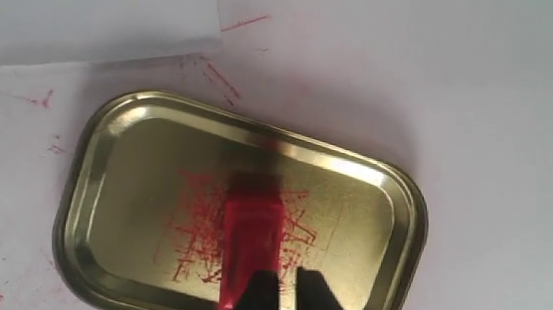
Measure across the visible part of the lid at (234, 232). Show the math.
Actual size ≈ 13.6 cm
Opposite edges: (67, 179), (408, 287)
Size in the image = √((408 - 67)² + (287 - 179)²) = 358 px
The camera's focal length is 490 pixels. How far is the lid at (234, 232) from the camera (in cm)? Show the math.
Distance = focal length · actual size / size in the image = 490 · 13.6 / 358 = 18.6 cm
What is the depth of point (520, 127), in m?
0.20
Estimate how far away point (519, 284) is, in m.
0.20
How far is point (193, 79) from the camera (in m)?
0.18
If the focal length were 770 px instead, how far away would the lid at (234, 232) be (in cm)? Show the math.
Distance = focal length · actual size / size in the image = 770 · 13.6 / 358 = 29.3 cm
